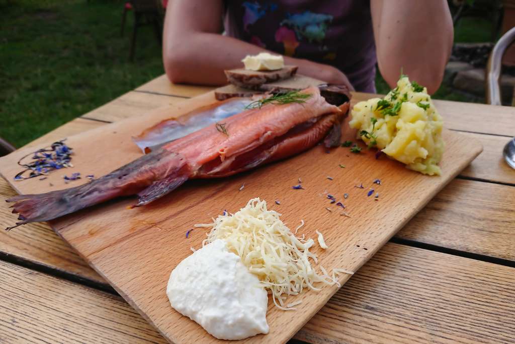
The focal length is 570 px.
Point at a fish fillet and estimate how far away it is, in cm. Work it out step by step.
Location: (197, 156)
Edges: (20, 216), (347, 108)
Span in the image = √((347 − 20)² + (216 − 108)²) = 344 px
True span ≈ 28.8 cm
Distance = focal length × true span / span in the image = 570 × 28.8 / 344 = 47.7 cm
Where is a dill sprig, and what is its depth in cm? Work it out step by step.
Location: (280, 99)
Edges: (245, 107), (311, 94)
Span in the image = √((311 − 245)² + (107 − 94)²) = 67 px
True span ≈ 6.2 cm
Distance = focal length × true span / span in the image = 570 × 6.2 / 67 = 52.7 cm
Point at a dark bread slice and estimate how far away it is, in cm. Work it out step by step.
Location: (258, 76)
Edges: (227, 79), (296, 72)
Span in the image = √((296 − 227)² + (79 − 72)²) = 69 px
True span ≈ 7.3 cm
Distance = focal length × true span / span in the image = 570 × 7.3 / 69 = 60.3 cm
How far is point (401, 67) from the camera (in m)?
0.625
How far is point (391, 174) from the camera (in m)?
0.480
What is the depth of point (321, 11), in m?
0.698
